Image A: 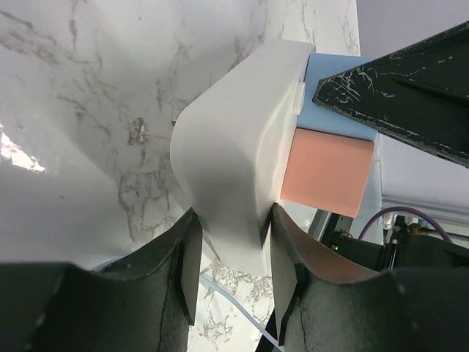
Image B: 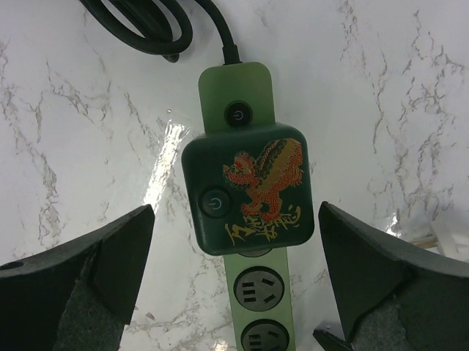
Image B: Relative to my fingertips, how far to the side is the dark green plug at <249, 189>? 0.6 centimeters to the right
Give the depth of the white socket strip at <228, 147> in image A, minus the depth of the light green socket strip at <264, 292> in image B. -11.5 centimeters
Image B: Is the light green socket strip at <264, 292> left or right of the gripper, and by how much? 2.0 centimeters to the right
